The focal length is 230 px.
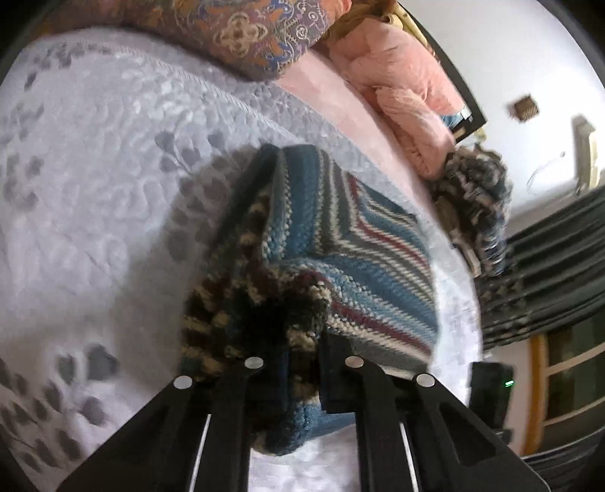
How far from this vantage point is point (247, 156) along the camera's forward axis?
0.237 metres

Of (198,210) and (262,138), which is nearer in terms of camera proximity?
(198,210)

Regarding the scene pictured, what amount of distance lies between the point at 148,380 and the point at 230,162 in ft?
0.690

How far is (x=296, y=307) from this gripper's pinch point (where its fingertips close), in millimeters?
25

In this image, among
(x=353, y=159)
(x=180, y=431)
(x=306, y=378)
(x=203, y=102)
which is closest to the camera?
(x=180, y=431)

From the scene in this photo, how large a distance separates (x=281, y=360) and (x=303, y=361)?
0.016 metres

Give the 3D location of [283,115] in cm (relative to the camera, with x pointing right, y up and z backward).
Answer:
(-2.8, 21.8, -30.9)

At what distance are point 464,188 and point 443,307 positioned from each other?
40.2 centimetres

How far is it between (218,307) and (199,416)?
0.293 feet

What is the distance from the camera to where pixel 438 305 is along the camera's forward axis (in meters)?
0.442

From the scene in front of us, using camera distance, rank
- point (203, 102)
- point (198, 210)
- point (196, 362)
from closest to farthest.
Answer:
point (196, 362)
point (198, 210)
point (203, 102)

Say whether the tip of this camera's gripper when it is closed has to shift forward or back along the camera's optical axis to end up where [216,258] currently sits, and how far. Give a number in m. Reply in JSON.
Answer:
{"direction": "forward", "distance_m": 0.036}

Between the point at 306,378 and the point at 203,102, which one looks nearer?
the point at 306,378

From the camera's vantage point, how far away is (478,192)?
0.552 m

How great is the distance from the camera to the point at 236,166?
0.731ft

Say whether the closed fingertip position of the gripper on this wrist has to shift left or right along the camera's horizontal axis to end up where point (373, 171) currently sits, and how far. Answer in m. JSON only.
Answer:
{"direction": "right", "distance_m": 0.150}

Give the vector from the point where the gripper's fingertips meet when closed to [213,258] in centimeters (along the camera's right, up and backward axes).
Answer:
(-6.8, 3.4, -3.9)

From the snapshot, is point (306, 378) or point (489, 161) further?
point (489, 161)

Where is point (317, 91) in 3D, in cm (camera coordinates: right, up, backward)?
(3.6, 39.2, -44.9)

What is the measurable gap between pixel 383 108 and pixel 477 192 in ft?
1.425

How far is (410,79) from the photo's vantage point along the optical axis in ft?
1.917

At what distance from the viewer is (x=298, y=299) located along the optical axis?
0.362 ft

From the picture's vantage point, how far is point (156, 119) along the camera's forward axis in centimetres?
17.4

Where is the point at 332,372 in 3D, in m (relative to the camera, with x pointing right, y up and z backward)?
(0.011, -0.041, -0.076)

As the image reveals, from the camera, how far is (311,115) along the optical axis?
1.204 ft

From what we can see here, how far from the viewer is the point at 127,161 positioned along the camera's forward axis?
0.148 metres

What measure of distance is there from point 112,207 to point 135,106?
0.127 m
